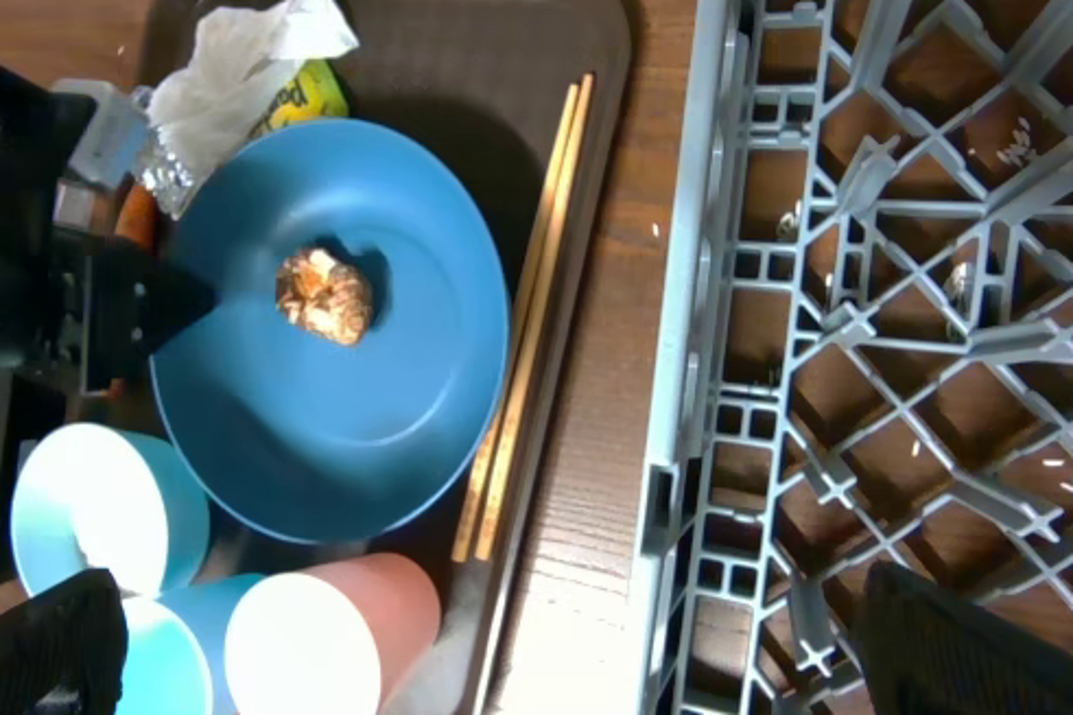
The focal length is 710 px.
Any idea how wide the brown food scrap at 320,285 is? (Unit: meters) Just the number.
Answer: 0.038
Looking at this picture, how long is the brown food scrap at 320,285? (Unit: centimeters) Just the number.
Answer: 5.5
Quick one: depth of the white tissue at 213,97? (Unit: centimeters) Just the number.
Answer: 39.0
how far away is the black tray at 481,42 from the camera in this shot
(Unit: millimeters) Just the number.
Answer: 361
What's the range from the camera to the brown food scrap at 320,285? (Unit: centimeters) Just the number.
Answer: 36.4
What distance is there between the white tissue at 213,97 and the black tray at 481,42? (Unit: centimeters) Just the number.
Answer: 15.3
